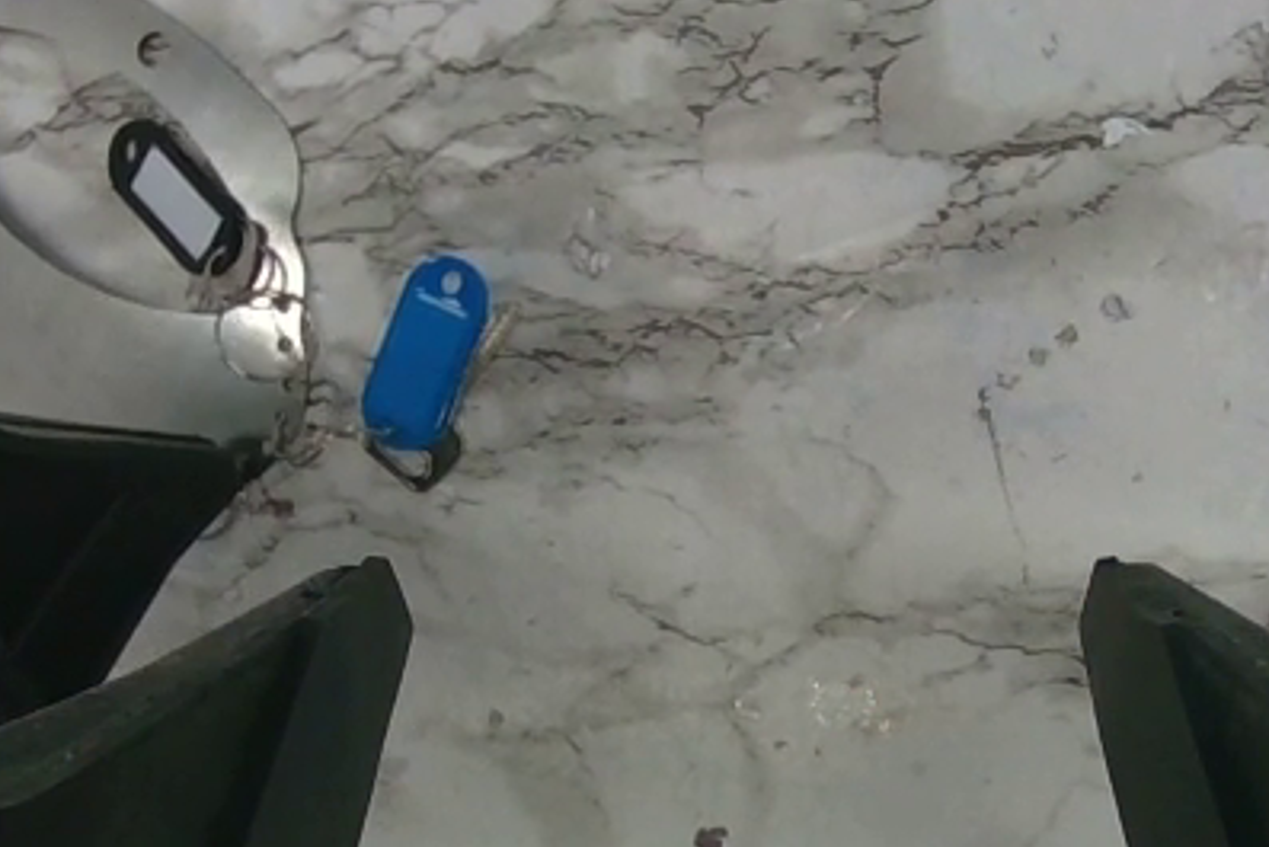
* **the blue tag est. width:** 23 mm
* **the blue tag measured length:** 49 mm
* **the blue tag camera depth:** 300 mm
